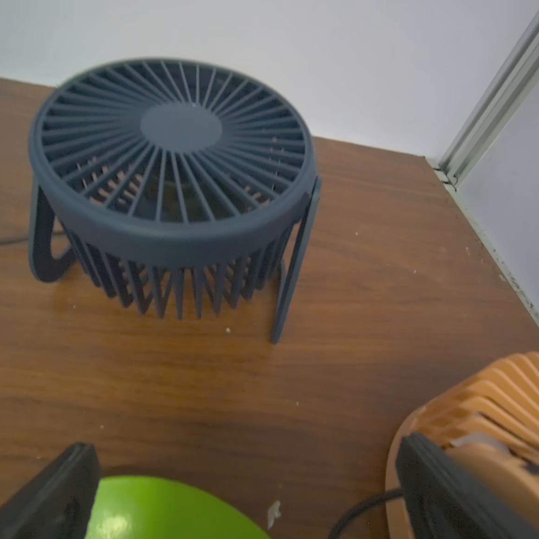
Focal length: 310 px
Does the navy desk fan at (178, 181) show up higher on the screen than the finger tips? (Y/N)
Y.
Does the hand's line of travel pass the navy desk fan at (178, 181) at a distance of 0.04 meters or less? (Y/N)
N
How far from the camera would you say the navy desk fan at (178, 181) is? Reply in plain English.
The navy desk fan at (178, 181) is at a depth of 0.138 meters.
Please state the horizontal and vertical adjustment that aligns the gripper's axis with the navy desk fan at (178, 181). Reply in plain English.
Aligning the claw with the navy desk fan at (178, 181) in the gripper's own frame takes 0.027 meters to the left and 0.062 meters up.
